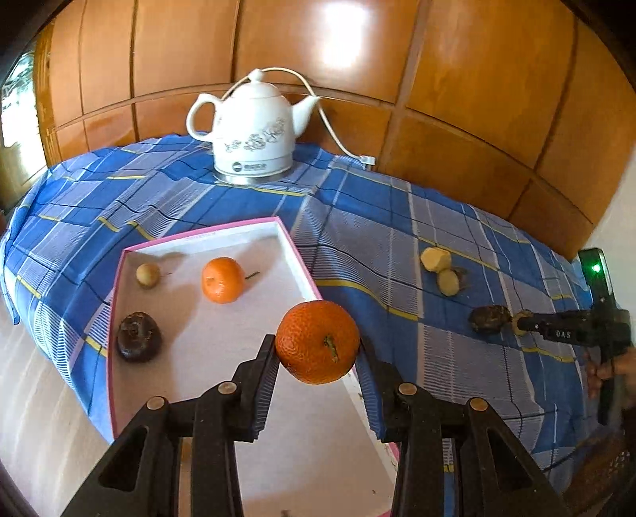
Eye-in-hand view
Which has the larger distance to the camera, the surface at (404, 335) or the surface at (520, 288)? surface at (520, 288)
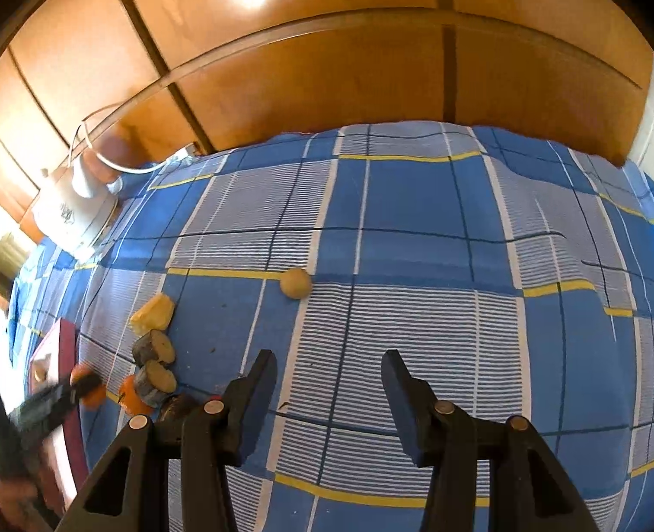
Which has the larger distance to the camera, the surface at (148, 224) or the surface at (501, 417)? surface at (148, 224)
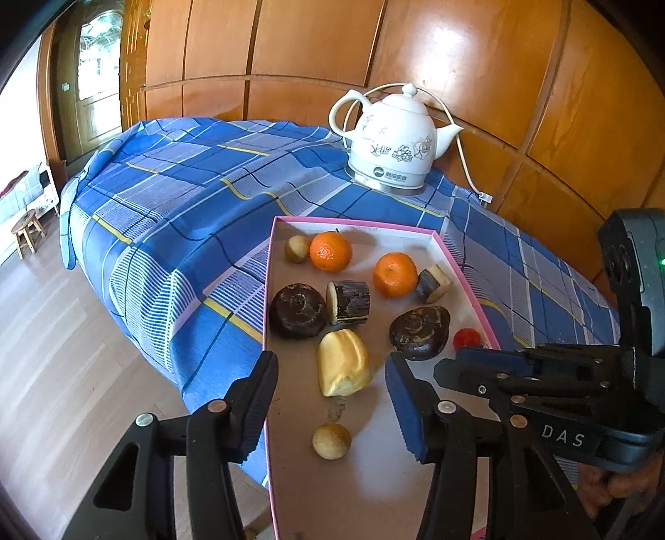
Which has the larger distance to the camera, the surface at (417, 211) or the surface at (160, 259)? surface at (417, 211)
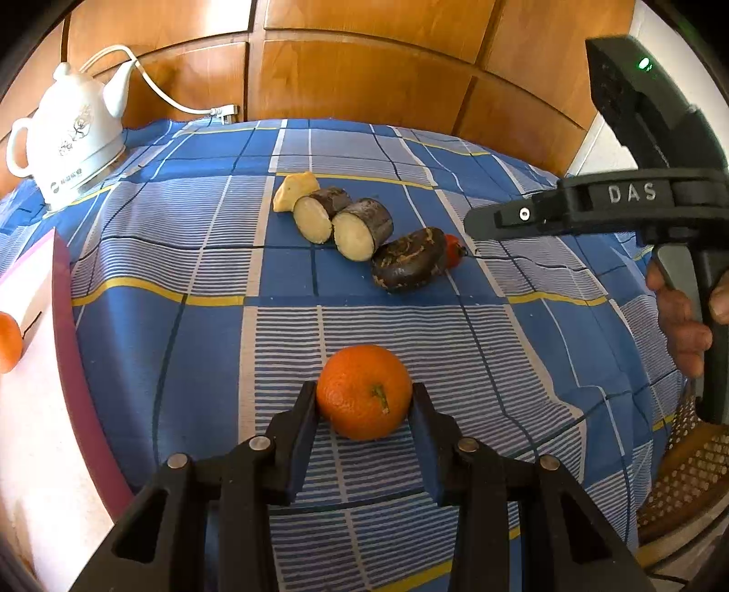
Which has the larger distance to the camera, the surface at (405, 525) or the surface at (543, 323)? surface at (543, 323)
